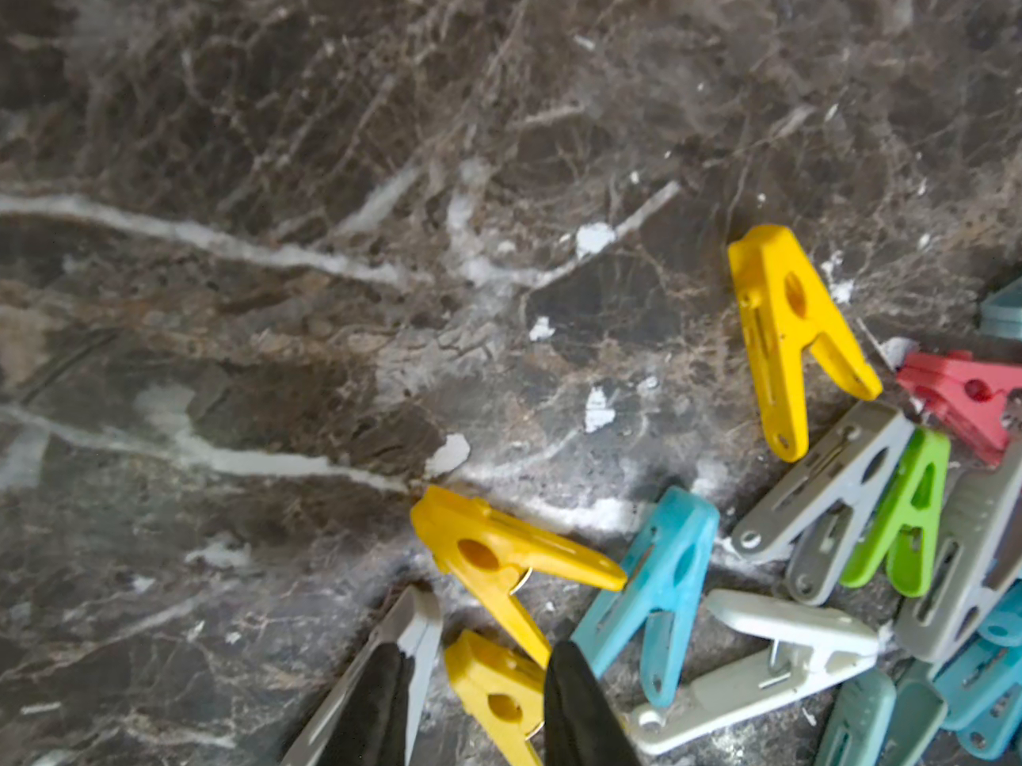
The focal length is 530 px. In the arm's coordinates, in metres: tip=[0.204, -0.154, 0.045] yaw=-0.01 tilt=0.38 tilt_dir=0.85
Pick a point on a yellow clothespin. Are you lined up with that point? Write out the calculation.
Yellow clothespin: at (497, 682)
Spot straight below the gripper: (433, 564)
Gap right in the image ~ 0.013 m
Gap up in the image ~ -0.025 m
Image right, in the arm's axes = (cos(yaw), sin(yaw)) = (cos(-0.01), sin(-0.01)) = (1.000, -0.010)
Image up, in the arm's axes = (-sin(yaw), cos(yaw)) = (0.010, 1.000)
Move = gap right * image right + gap up * image up = 0.013 * (1.000, -0.010) + (-0.025) * (0.010, 1.000) = (0.013, -0.025) m
New position = tip + move = (0.204, -0.154) + (0.013, -0.025) = (0.217, -0.179) m
Length of the move = sqrt(0.013**2 + (-0.025)**2) = 0.028 m
Lined up (within 0.02 m)? 0.028 >= 0.02, so no
